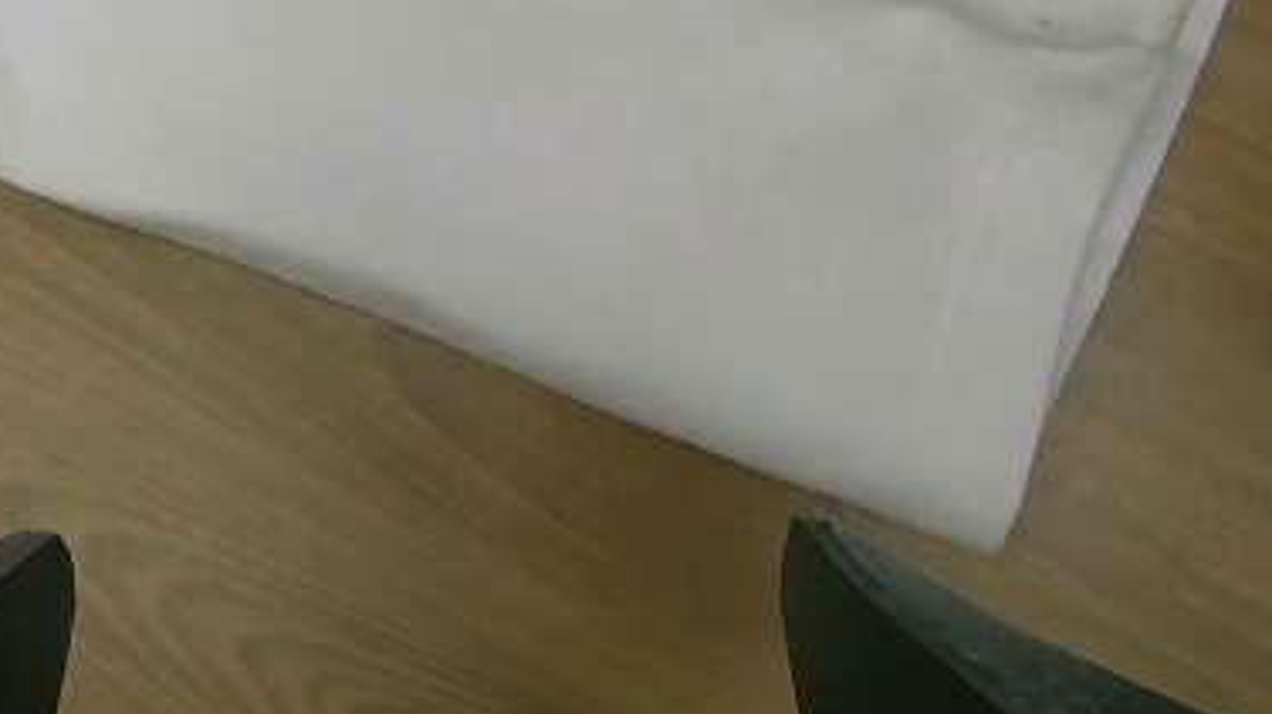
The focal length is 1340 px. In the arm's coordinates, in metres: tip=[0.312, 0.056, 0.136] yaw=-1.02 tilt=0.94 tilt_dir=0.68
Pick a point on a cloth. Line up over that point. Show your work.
Cloth: at (691, 49)
Spot straight below the gripper: (549, 512)
Gap right in the image ≈ 0.030 m
Gap up in the image ≈ 0.085 m
Image right, in the arm's axes = (cos(yaw), sin(yaw)) = (cos(-1.02), sin(-1.02)) = (0.523, -0.852)
Image up, in the arm's axes = (-sin(yaw), cos(yaw)) = (0.852, 0.523)
Move = gap right * image right + gap up * image up = 0.030 * (0.523, -0.852) + 0.085 * (0.852, 0.523) = (0.088, 0.019) m
Target = tip + move = (0.312, 0.056) + (0.088, 0.019) = (0.400, 0.075) m
Distance to move = sqrt(0.088^2 + 0.019^2) = 0.090 m
Lined up before moving (within 0.02 m)? 0.090 >= 0.02, so no
